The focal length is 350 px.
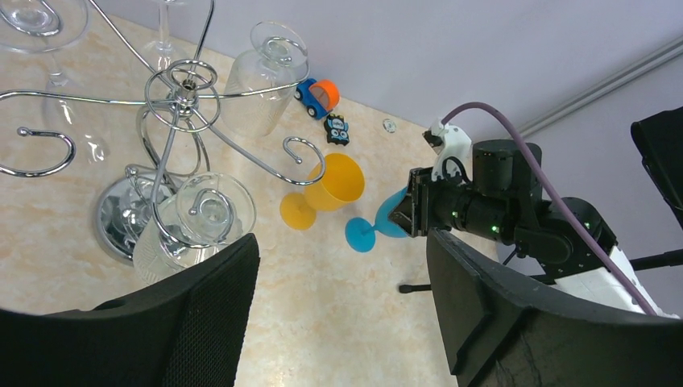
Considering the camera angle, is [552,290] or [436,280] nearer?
[552,290]

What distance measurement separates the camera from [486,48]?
738 mm

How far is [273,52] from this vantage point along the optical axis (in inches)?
12.55

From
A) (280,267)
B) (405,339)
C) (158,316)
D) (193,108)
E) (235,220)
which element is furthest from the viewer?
(405,339)

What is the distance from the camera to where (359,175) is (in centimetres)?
56.6

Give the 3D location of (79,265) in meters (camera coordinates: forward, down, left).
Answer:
(0.458, 0.096, 0.357)

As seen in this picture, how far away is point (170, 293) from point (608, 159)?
3.252 feet

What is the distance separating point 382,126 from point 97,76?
59.8cm

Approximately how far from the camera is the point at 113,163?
0.526 metres

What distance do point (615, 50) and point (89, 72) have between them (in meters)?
1.035

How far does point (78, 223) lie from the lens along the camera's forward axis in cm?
47.5

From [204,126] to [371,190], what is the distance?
21.26 inches

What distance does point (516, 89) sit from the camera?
862 millimetres

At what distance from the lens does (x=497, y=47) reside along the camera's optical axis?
0.736 m

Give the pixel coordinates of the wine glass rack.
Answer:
(183, 89)

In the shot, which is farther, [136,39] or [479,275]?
[136,39]

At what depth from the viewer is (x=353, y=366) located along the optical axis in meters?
0.611

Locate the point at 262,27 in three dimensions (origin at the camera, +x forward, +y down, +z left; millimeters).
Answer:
(320, -153, 79)
